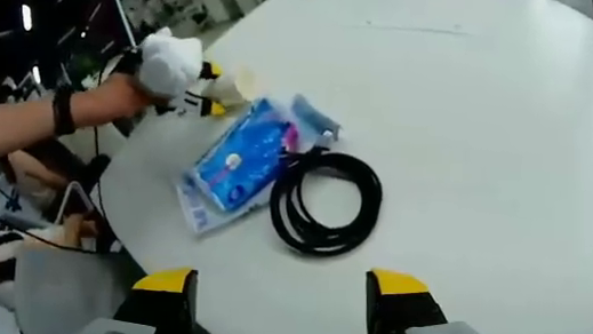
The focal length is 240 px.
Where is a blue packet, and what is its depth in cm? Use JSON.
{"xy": [242, 162], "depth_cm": 28.8}
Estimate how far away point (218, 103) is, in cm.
38.6
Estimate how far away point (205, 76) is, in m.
0.37
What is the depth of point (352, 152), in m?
0.26
